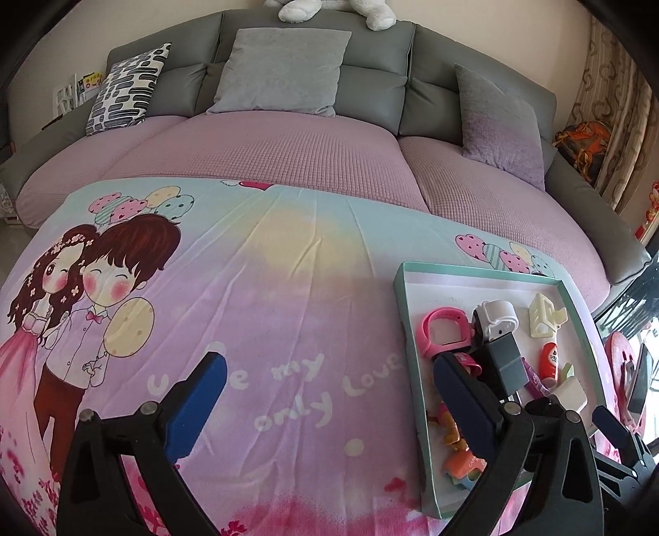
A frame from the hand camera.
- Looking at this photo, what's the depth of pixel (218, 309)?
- about 212 millimetres
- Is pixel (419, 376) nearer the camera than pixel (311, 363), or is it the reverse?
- pixel (419, 376)
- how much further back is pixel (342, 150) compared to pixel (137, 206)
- about 193 millimetres
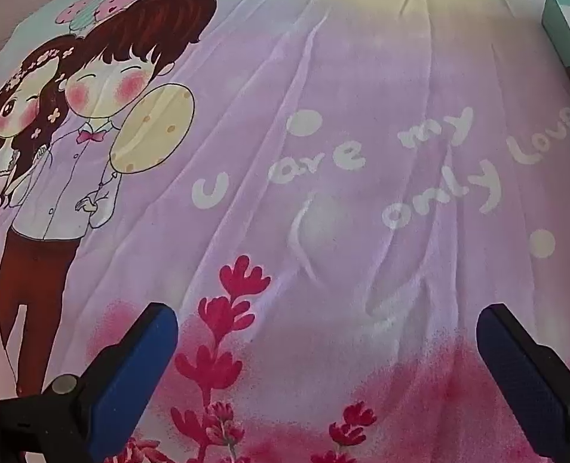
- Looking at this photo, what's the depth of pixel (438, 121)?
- about 170 millimetres
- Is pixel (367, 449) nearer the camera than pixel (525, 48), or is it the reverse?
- pixel (367, 449)
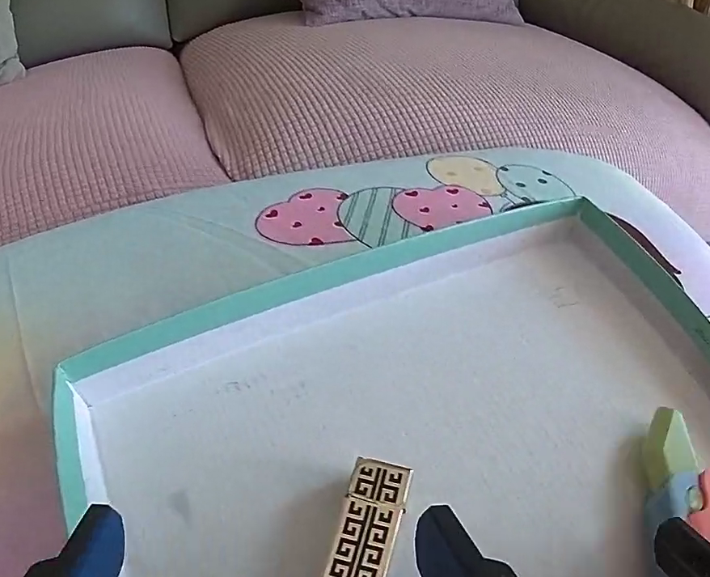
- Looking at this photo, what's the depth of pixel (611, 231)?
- about 258 millimetres
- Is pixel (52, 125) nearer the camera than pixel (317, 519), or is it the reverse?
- pixel (317, 519)
